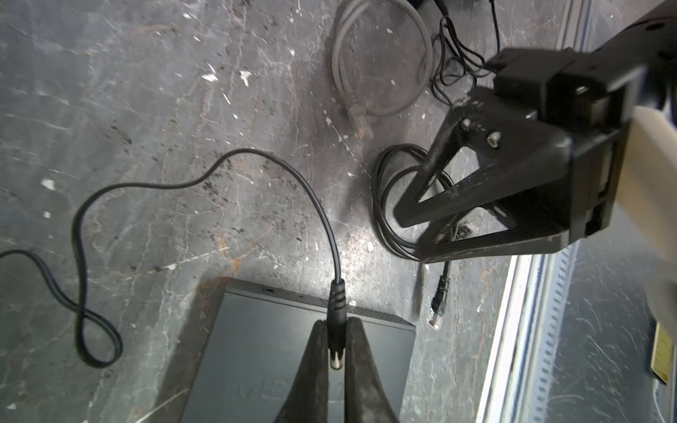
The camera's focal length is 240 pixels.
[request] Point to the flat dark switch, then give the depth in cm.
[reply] <264, 359>, 15.4 cm
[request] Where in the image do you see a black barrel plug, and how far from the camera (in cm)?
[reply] <336, 307>, 8.7 cm
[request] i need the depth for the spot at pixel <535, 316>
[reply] 31.0 cm.
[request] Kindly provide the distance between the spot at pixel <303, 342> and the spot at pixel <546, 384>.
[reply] 35.7 cm.
